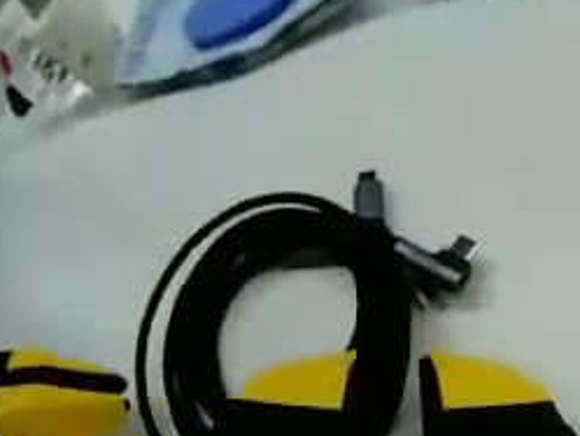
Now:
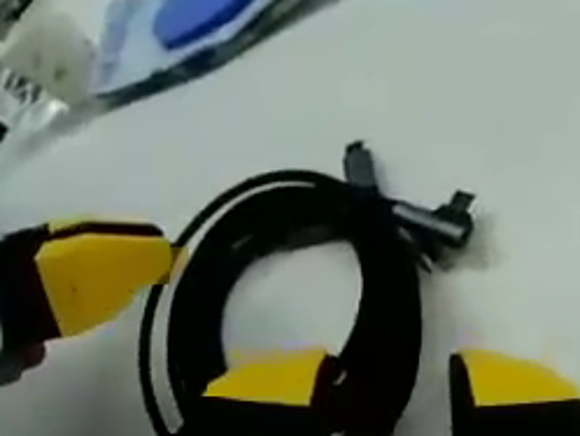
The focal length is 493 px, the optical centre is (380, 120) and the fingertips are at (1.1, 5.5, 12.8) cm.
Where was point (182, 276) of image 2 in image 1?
[182, 287]
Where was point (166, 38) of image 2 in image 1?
[196, 38]
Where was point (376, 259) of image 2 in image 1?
[371, 289]
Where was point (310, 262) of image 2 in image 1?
[308, 284]
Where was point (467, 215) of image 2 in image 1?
[465, 262]
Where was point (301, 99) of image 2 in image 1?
[323, 116]
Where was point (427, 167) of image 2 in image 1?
[435, 203]
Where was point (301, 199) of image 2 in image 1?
[305, 222]
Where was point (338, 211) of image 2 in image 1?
[342, 236]
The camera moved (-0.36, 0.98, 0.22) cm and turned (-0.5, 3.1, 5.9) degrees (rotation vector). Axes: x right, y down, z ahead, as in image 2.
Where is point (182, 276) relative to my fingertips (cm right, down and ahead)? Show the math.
Match in image 1: (182, 287)
Lens distortion: too large to triangulate
Estimated depth ~ 17.3 cm
Right of the camera ~ -7.6 cm
Down from the camera ~ 6.0 cm
Offset = (right, down, depth) - fingertips = (-7.6, 6.0, 17.3) - (1.1, 5.5, 12.8) = (-8.7, 0.5, 4.5) cm
Is that point where the fingertips would close? no
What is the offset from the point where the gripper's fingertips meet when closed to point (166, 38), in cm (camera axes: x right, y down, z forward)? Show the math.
Match in image 1: (196, 38)
Lens distortion: too large to triangulate
Estimated depth ~ 29.6 cm
Right of the camera ~ -13.9 cm
Down from the camera ~ -5.4 cm
Offset = (right, down, depth) - fingertips = (-13.9, -5.4, 29.6) - (1.1, 5.5, 12.8) = (-15.0, -10.9, 16.8) cm
Is that point where the fingertips would close? no
